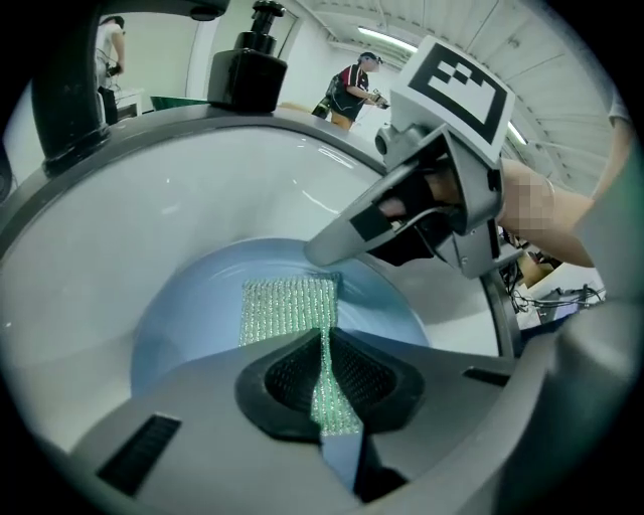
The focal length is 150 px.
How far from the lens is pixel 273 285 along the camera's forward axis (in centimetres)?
12.6

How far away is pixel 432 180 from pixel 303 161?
145 millimetres

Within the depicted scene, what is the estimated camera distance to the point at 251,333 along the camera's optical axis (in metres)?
0.114

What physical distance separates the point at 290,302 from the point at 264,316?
26 millimetres

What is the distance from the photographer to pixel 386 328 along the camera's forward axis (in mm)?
129

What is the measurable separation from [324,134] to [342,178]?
0.195 ft

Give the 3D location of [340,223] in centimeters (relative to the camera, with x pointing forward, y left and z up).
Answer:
(10.2, -1.2, 2.2)

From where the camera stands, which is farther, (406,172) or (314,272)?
(314,272)

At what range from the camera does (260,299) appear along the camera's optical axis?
12.3cm

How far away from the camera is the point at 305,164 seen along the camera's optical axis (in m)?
0.169

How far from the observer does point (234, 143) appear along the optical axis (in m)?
0.118

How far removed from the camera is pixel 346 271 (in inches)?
5.23

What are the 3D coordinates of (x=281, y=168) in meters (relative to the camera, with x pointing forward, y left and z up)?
(0.162, 0.049, 0.104)

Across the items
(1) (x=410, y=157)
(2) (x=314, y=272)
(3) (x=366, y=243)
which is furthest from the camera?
(2) (x=314, y=272)

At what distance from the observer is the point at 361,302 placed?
134 mm

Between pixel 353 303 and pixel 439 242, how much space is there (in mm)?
89

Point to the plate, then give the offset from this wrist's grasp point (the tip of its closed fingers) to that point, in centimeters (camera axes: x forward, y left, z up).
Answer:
(185, 316), offset (0.4, 14.3, -0.7)

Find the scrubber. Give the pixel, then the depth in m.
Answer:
(288, 310), 0.120 m

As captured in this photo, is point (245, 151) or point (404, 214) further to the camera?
point (245, 151)
